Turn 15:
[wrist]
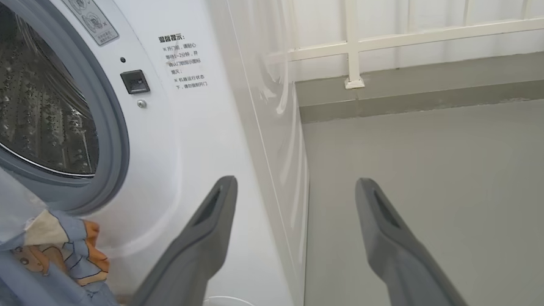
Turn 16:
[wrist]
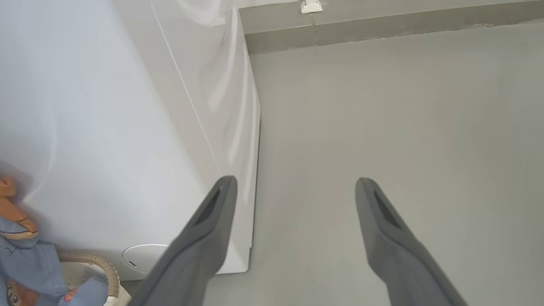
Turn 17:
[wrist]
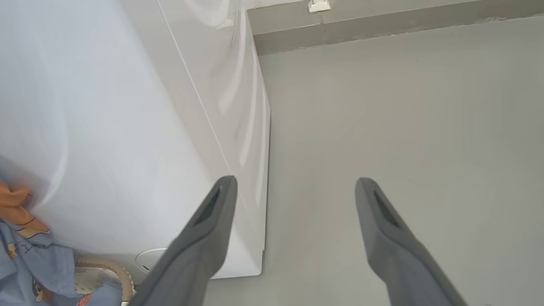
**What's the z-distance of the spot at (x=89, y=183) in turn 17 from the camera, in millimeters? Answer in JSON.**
{"result_mm": 298}

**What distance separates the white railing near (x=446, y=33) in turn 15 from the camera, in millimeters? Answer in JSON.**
{"result_mm": 927}

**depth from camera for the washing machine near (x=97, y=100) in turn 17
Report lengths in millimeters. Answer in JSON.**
{"result_mm": 227}

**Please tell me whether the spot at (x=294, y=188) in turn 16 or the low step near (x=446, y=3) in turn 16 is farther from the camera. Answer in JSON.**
{"result": "low step near (x=446, y=3) in turn 16"}

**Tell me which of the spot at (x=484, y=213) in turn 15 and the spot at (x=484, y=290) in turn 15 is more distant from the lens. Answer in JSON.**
{"result": "spot at (x=484, y=213) in turn 15"}

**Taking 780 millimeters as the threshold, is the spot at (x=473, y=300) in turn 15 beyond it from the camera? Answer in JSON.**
{"result": false}

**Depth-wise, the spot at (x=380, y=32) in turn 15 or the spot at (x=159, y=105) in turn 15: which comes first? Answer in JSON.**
{"result": "spot at (x=159, y=105) in turn 15"}

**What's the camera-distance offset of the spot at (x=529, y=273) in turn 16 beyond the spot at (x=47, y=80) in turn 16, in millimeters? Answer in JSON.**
{"result_mm": 178}

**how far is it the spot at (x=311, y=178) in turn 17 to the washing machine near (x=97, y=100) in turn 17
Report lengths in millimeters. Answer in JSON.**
{"result_mm": 422}

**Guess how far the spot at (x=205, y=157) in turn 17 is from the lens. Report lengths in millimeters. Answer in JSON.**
{"result_mm": 286}

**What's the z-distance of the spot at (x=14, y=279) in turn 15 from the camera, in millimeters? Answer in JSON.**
{"result_mm": 294}

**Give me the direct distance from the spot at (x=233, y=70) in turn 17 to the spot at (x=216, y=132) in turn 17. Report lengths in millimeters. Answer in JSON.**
{"result_mm": 132}

